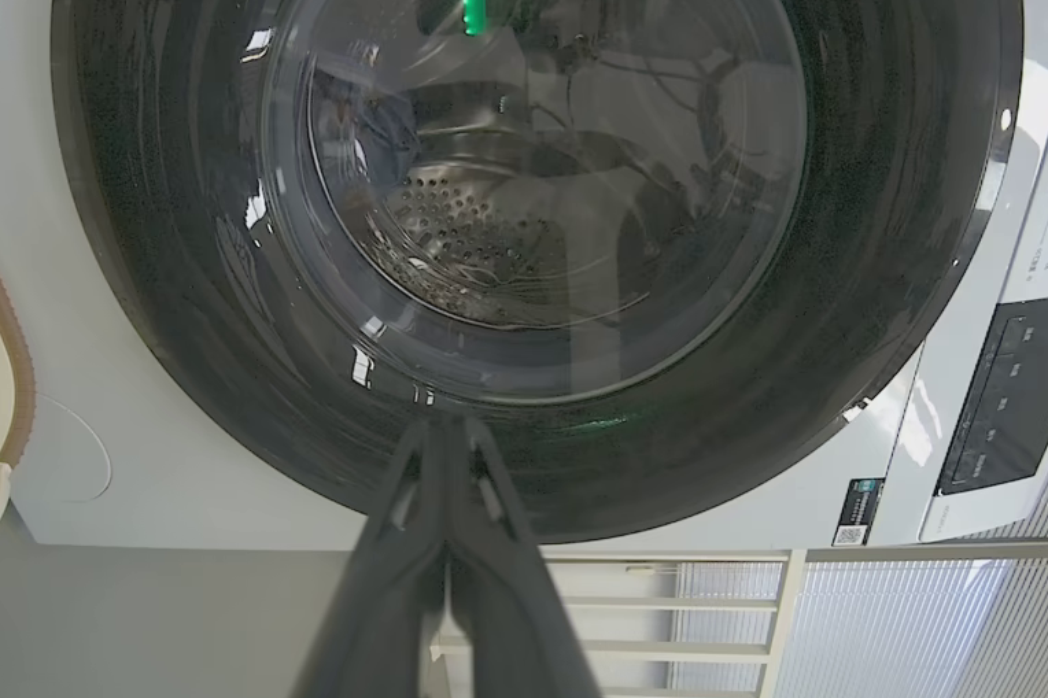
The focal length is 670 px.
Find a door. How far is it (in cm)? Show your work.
Position in the image: (165, 254)
Edge pixels: (74, 191), (975, 191)
Apparent size = 975 - 74 = 901 px
Real size ≈ 42.1 cm
Distance = focal length * real size / apparent size = 670 * 42.1 / 901 = 31.3 cm
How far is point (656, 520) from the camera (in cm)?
39.4
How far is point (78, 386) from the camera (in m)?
0.445
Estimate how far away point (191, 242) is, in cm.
34.5
